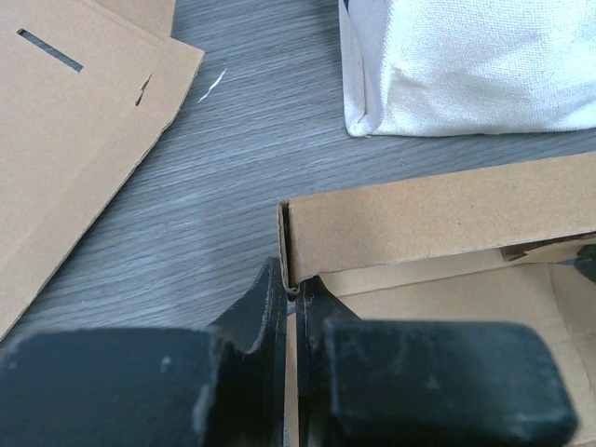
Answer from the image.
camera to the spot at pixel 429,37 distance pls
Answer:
14.8 cm
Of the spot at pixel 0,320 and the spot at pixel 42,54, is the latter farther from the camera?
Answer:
yep
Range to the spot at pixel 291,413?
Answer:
16.4 cm
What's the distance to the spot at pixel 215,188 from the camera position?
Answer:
19.1 cm
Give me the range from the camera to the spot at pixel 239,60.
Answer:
20.6 cm
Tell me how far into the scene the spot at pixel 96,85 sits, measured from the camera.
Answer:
19.6 cm
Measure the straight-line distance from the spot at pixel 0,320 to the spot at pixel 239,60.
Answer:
17.6 cm
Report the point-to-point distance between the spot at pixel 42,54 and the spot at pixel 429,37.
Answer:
20.5 cm
